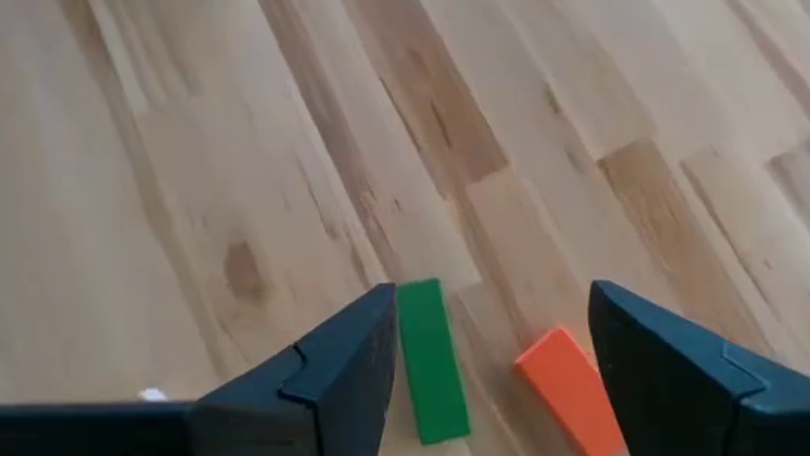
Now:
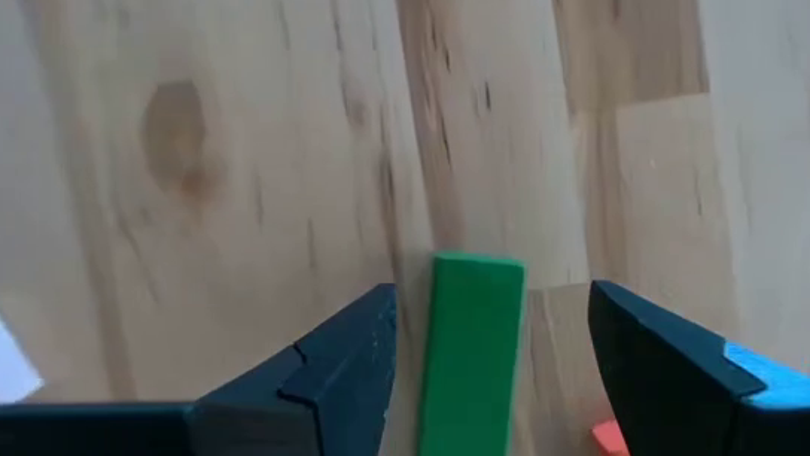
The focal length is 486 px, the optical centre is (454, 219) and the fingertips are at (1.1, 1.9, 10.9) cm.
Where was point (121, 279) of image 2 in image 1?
[227, 355]
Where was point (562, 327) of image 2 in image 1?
[474, 307]
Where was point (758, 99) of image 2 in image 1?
[537, 159]
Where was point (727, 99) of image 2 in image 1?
[521, 164]
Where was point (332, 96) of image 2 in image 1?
[318, 227]
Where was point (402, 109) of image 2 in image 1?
[355, 222]
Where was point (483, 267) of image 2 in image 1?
[417, 284]
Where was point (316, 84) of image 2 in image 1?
[308, 223]
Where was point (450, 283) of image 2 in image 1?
[403, 298]
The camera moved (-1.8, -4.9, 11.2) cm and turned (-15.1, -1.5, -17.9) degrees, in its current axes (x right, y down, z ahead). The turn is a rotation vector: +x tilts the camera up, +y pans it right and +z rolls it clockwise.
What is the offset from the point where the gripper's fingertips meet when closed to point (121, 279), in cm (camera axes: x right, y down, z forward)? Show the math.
Match in image 1: (227, 355)
Lens distortion: small
Corrected for the turn = (227, 355) rotated by (15.1, 1.5, 17.9) degrees = (236, 154)
Shift in y = 154 - 279 = -125 px
Pixels from centre = 154 - 219 = -65 px
Depth = (focal length · move down - pixels from centre · move ahead) / shift = (486 · (-4.9) - (-65) · 11.2) / (-125) = (-2381.4 - (-728)) / (-125) = -1653.4 / (-125) = 13.2 cm
Right of the camera ≈ -9.2 cm
Down from the camera ≈ 1.7 cm
Offset = (right, down, depth) - fingertips = (-9.2, 1.7, 13.2) - (1.1, 1.9, 10.9) = (-10.3, -0.2, 2.3) cm
Between the fingers? no
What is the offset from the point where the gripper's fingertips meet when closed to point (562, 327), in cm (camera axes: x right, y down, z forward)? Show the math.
Match in image 1: (474, 307)
Lens distortion: small
Corrected for the turn = (474, 307) rotated by (15.1, 1.5, 17.9) degrees = (478, 184)
Shift in y = 184 - 327 = -143 px
Pixels from centre = 184 - 219 = -35 px
Depth = (focal length · move down - pixels from centre · move ahead) / shift = (486 · (-4.9) - (-35) · 11.2) / (-143) = (-2381.4 - (-392)) / (-143) = -1989.4 / (-143) = 13.9 cm
Right of the camera = (x - centre x) · depth / focal length = (562 - 454) · 13.9 / 486 = 3.1 cm
Down from the camera = (y - centre y) · depth / focal length = (327 - 219) · 13.9 / 486 = 3.1 cm
Offset = (right, down, depth) - fingertips = (3.1, 3.1, 13.9) - (1.1, 1.9, 10.9) = (2.0, 1.2, 3.0) cm
Between the fingers? no
